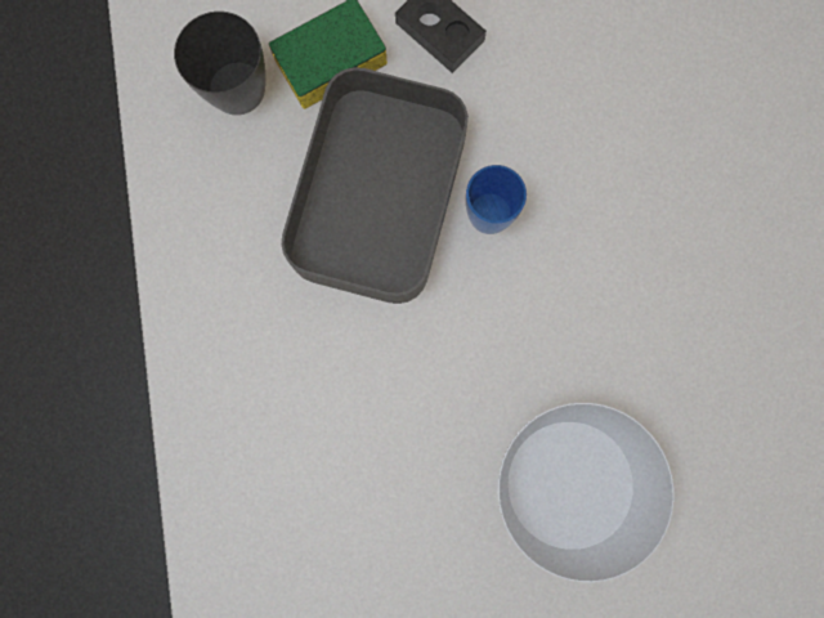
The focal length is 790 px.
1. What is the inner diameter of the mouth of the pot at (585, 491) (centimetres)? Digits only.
15.6
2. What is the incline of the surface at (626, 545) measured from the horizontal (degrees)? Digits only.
75
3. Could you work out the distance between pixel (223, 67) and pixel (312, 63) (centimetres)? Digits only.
10.8
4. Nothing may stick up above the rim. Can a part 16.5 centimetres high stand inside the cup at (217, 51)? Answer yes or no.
no
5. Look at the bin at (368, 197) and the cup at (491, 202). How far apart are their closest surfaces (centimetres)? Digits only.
1.6
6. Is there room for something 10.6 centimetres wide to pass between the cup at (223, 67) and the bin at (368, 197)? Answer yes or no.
no
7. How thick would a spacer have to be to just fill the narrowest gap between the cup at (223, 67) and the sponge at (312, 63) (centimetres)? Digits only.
1.2
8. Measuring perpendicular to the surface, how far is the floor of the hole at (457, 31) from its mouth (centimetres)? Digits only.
0.7
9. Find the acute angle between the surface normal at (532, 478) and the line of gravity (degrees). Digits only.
0
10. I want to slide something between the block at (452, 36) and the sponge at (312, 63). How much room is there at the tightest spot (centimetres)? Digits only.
3.0
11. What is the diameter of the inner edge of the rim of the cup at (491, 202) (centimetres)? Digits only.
5.3
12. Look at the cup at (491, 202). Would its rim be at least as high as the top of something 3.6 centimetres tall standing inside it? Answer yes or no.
yes
